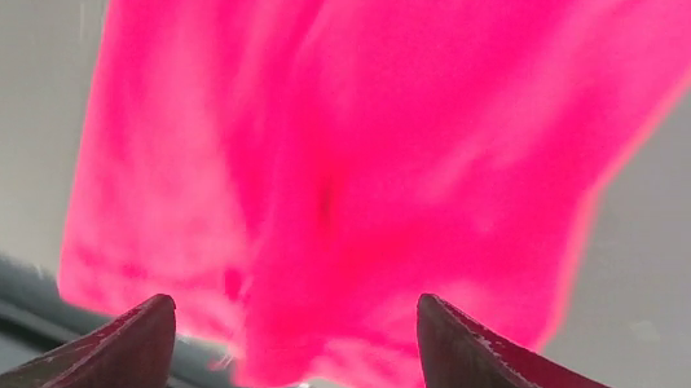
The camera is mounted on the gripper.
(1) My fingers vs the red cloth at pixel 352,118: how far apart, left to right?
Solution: 2.0 cm right, more or less.
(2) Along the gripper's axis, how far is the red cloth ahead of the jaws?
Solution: The red cloth is 6.9 cm ahead.
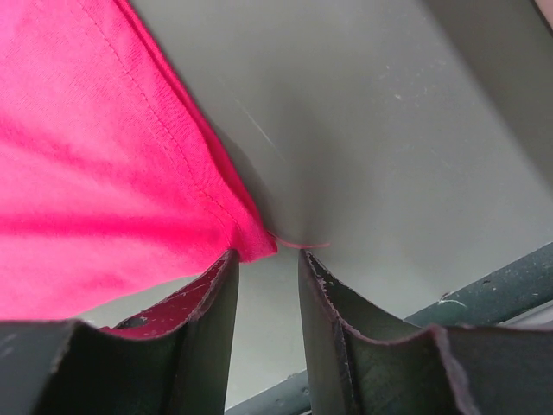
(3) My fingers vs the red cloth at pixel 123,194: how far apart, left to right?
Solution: 6.6 cm left, more or less.
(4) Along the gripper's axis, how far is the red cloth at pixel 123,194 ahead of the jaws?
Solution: The red cloth at pixel 123,194 is 2.5 cm ahead.
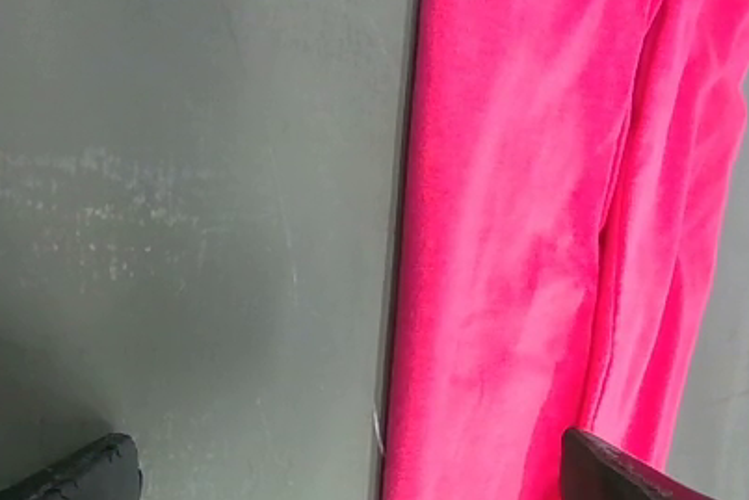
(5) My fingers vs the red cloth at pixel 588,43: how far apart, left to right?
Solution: 7.4 cm right, more or less.
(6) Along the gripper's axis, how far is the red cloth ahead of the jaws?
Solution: The red cloth is 13.6 cm ahead.
